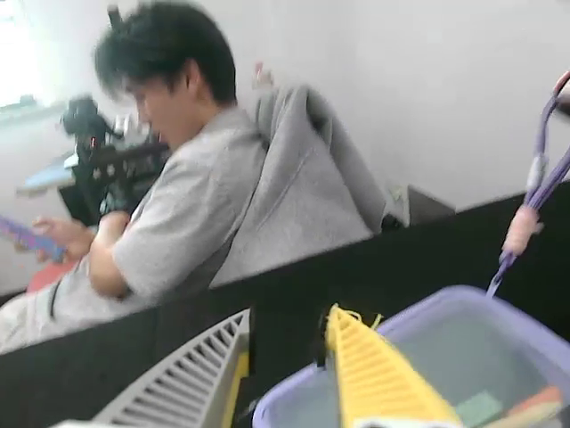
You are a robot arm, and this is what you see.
Prompt: Is pixel <173, 410> less than 100 millimeters away from where the picture was taken? Return a boolean.
Response: True

Prompt: Report the depth value at pixel <382, 317>. Give it in mm. Tell me briefly.
Response: Roughly 366 millimeters.

Prompt: Given pixel <550, 242> and pixel <321, 147>, return the one closer to the camera. Tell me briefly.
Response: The closer one is pixel <550, 242>.

Prompt: How far apart, point to point, are pixel <382, 317> and pixel <48, 147> (mm)? Tell me briefly.
Response: Straight line: 2098 millimeters.

Prompt: What's the camera depth reading for pixel <48, 147> (mm)? Tell me briefly.
Response: It's roughly 2021 millimeters from the lens.

Prompt: Need depth of pixel <268, 29> from the camera. Give it in mm. Tell me briefly.
Response: I'd estimate 1678 millimeters.

